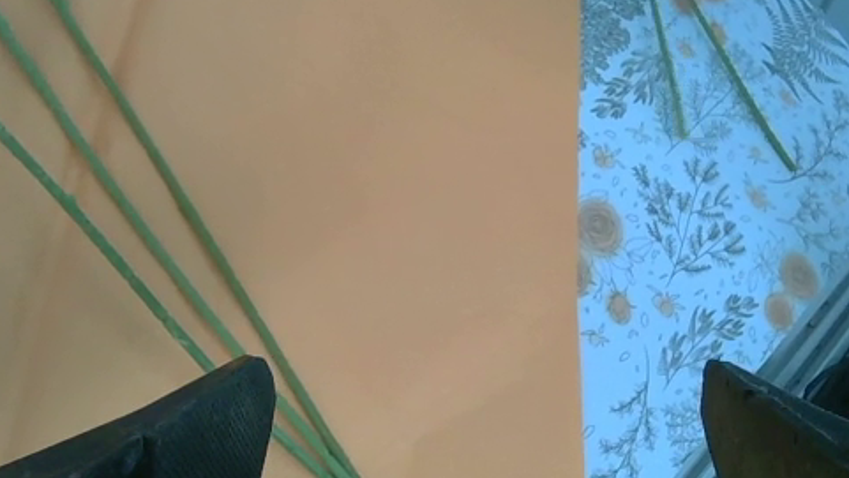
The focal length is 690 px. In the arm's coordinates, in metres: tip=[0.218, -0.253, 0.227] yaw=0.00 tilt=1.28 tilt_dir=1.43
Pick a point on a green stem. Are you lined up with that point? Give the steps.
Green stem: at (186, 337)
Where the gripper would land, going straight down: (303, 475)
Error right in the picture ≈ -0.063 m
Error up in the picture ≈ 0.058 m
Picture right, in the arm's axes = (cos(yaw), sin(yaw)) = (cos(0.00), sin(0.00)) = (1.000, 0.000)
Picture up, in the arm's axes = (-sin(yaw), cos(yaw)) = (0.000, 1.000)
Move = error right · picture right + error up · picture up = -0.063 · (1.000, 0.000) + 0.058 · (0.000, 1.000) = (-0.063, 0.058) m
Goal = tip + move = (0.218, -0.253) + (-0.063, 0.058) = (0.155, -0.195) m
Distance to move = √((-0.063)² + 0.058²) = 0.086 m
Lined up (within 0.02 m)? 0.086 ≥ 0.02, so no
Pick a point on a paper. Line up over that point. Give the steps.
Paper: at (341, 44)
Where the gripper would land, going straight down: (303, 475)
Error right in the picture ≈ -0.006 m, ignoring height (the point only appears right of the landing spot because of the viewpoint)
Error up in the picture ≈ 0.248 m
Picture right, in the arm's axes = (cos(yaw), sin(yaw)) = (cos(0.00), sin(0.00)) = (1.000, 0.000)
Picture up, in the arm's axes = (-sin(yaw), cos(yaw)) = (0.000, 1.000)
Move = error right · picture right + error up · picture up = -0.006 · (1.000, 0.000) + 0.248 · (0.000, 1.000) = (-0.006, 0.248) m
Goal = tip + move = (0.218, -0.253) + (-0.006, 0.248) = (0.212, -0.005) m
Distance to move = √((-0.006)² + 0.248²) = 0.248 m
Lined up already (within 0.02 m)? 0.248 ≥ 0.02, so no
